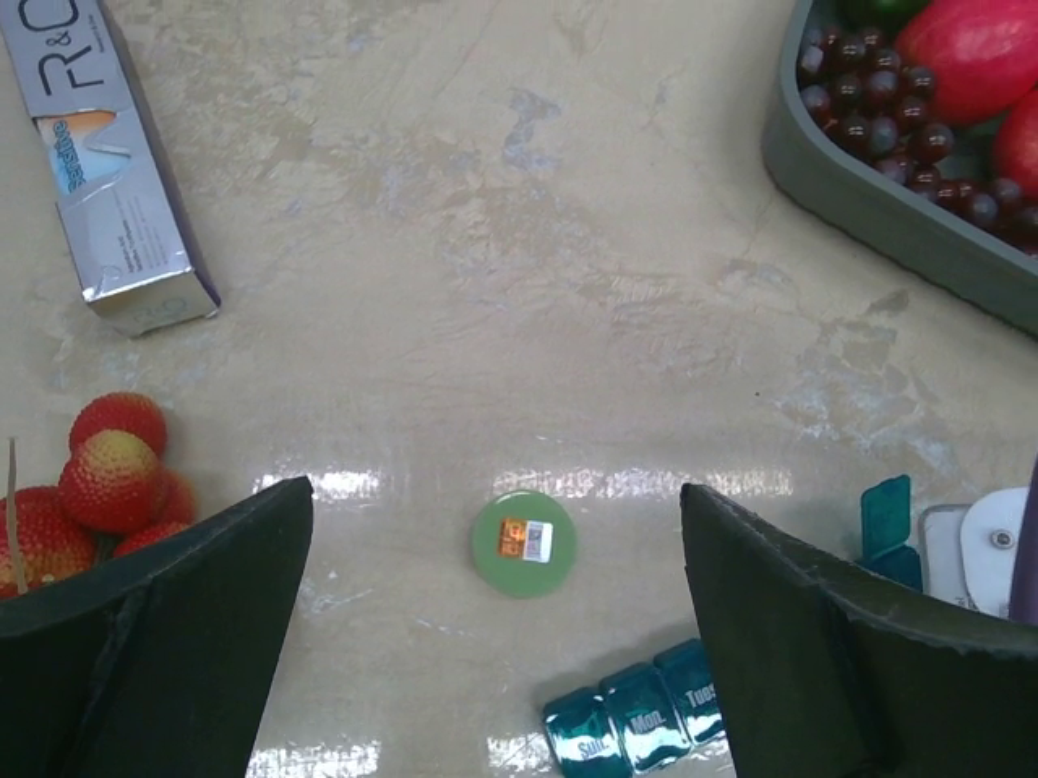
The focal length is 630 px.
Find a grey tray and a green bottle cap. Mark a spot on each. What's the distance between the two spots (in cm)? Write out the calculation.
Grey tray: at (827, 182), depth: about 34.0 cm
Green bottle cap: at (524, 535), depth: about 29.4 cm
Gap across the image: about 24.4 cm
Depth gap = 34.0 - 29.4 = 4.6 cm
Straight-line distance = sqrt(gap across the image^2 + depth gap^2) = sqrt(24.4^2 + 4.6^2) = 24.8 cm
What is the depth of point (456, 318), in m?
0.337
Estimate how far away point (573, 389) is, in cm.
33.4
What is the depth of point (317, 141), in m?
0.355
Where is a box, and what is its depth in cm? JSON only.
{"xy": [146, 282], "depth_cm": 28.1}
